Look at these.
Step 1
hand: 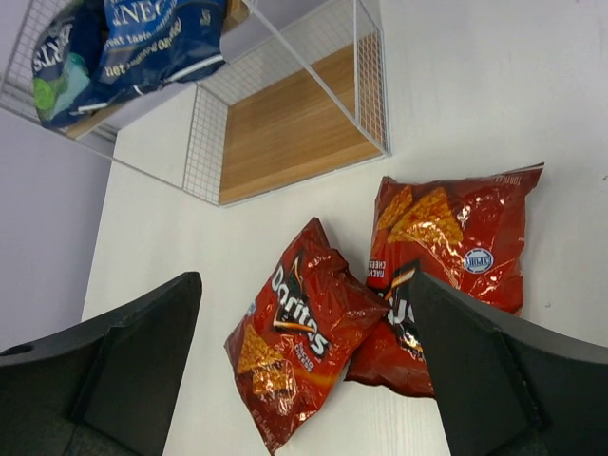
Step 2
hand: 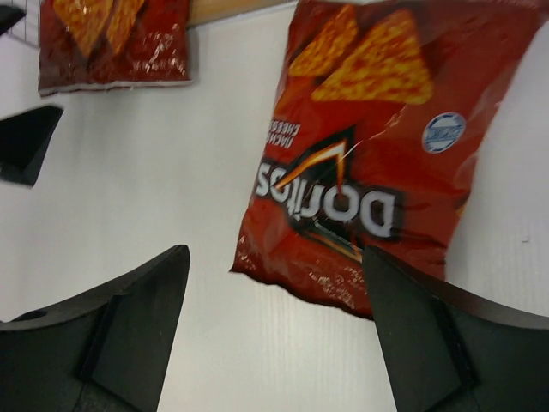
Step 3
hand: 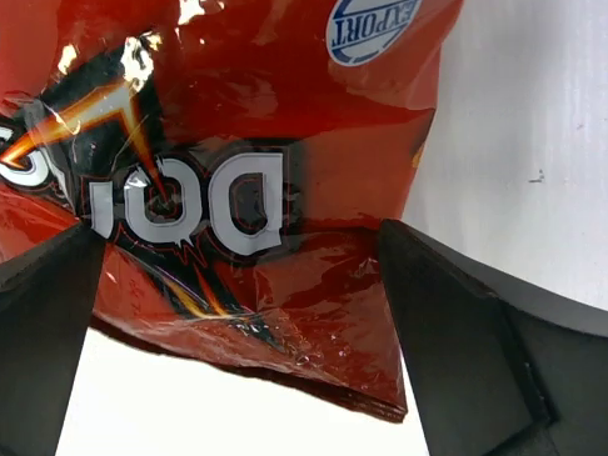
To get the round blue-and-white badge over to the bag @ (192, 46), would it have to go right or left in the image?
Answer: left
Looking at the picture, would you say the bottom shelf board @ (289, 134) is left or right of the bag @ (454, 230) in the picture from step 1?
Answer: left
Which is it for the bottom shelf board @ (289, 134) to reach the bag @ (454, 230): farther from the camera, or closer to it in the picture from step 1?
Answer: closer
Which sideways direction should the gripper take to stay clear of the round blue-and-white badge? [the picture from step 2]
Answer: left
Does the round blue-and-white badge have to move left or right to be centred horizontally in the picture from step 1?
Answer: left
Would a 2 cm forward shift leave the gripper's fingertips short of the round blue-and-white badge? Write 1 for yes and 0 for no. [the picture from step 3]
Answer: 0
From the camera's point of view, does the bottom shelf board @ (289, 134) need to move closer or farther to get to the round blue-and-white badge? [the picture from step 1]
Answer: closer
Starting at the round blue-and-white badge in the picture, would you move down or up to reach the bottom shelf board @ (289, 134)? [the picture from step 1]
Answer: up
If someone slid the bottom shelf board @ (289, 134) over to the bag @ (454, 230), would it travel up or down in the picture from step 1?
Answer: down
